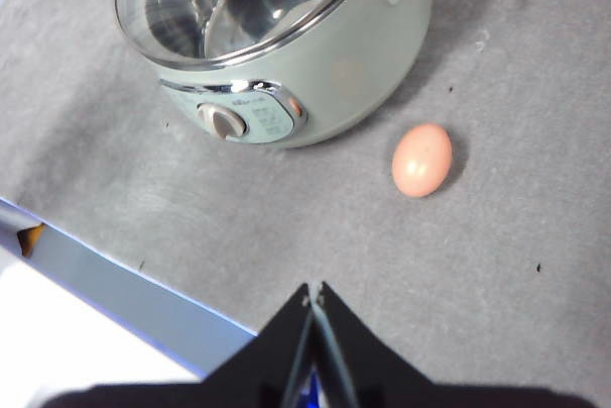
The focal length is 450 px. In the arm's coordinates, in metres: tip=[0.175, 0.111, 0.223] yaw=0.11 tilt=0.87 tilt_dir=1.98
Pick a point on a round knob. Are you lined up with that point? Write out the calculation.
Round knob: at (222, 122)
Going straight down, the gripper lands at: (415, 372)
Offset right in the picture ≈ -0.119 m
Offset up in the picture ≈ 0.177 m
Picture right, in the arm's axes = (cos(yaw), sin(yaw)) = (cos(0.11), sin(0.11)) = (0.994, 0.110)
Picture up, in the arm's axes = (-sin(yaw), cos(yaw)) = (-0.110, 0.994)
Move = offset right × picture right + offset up × picture up = -0.119 × (0.994, 0.110) + 0.177 × (-0.110, 0.994) = (-0.138, 0.163) m
Goal = tip + move = (0.175, 0.111) + (-0.138, 0.163) = (0.037, 0.274) m
Distance to move = √((-0.138)² + 0.163²) = 0.214 m
Lined up (within 0.02 m)? 0.214 ≥ 0.02, so no
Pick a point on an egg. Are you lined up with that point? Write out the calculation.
Egg: at (421, 160)
Going straight down, the gripper lands at: (415, 372)
Offset right in the picture ≈ 0.024 m
Offset up in the picture ≈ 0.143 m
Picture right, in the arm's axes = (cos(yaw), sin(yaw)) = (cos(0.11), sin(0.11)) = (0.994, 0.110)
Picture up, in the arm's axes = (-sin(yaw), cos(yaw)) = (-0.110, 0.994)
Move = offset right × picture right + offset up × picture up = 0.024 × (0.994, 0.110) + 0.143 × (-0.110, 0.994) = (0.008, 0.145) m
Goal = tip + move = (0.175, 0.111) + (0.008, 0.145) = (0.183, 0.256) m
Distance to move = √(0.008² + 0.145²) = 0.145 m
Lined up (within 0.02 m)? 0.145 ≥ 0.02, so no
